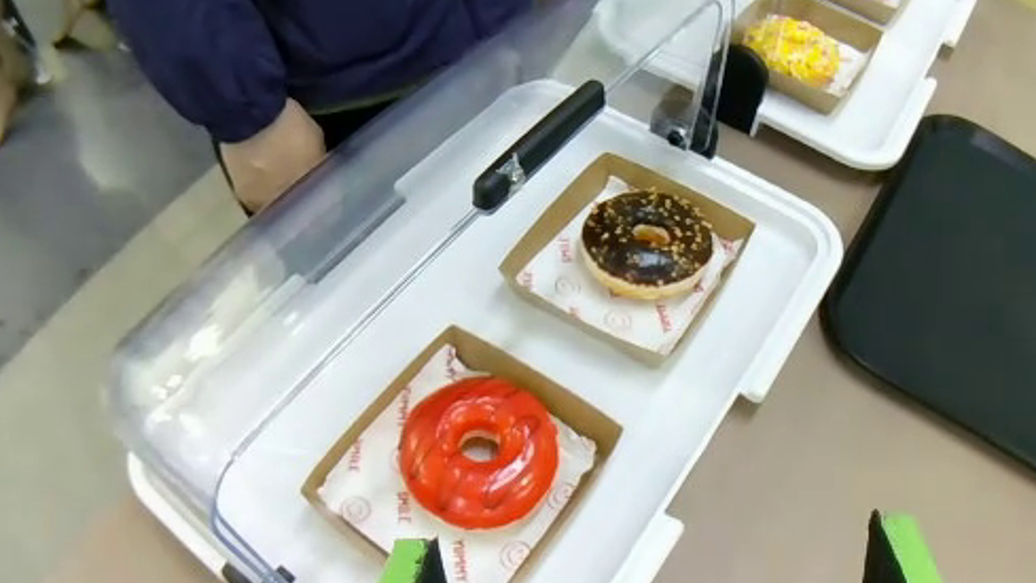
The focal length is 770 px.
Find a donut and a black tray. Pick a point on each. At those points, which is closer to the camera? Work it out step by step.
Donut: at (473, 492), depth ≈ 40.6 cm
Black tray: at (986, 291), depth ≈ 58.1 cm
Depths: 40.6 < 58.1
Answer: donut
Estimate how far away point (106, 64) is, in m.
1.984
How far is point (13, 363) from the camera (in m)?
1.391
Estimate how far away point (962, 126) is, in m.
0.691
